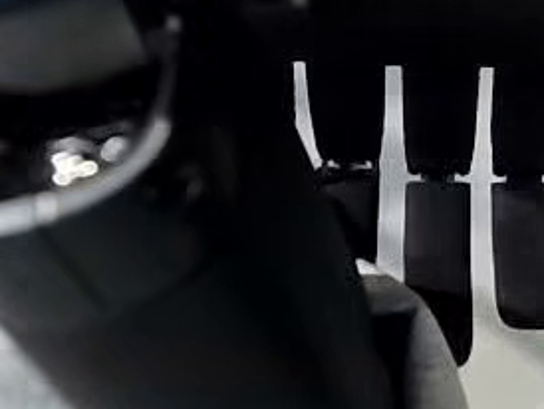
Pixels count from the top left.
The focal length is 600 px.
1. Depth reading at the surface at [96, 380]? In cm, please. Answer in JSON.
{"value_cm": 6.9}
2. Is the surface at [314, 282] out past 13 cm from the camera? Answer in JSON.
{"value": false}
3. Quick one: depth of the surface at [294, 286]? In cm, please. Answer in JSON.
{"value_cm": 6.8}
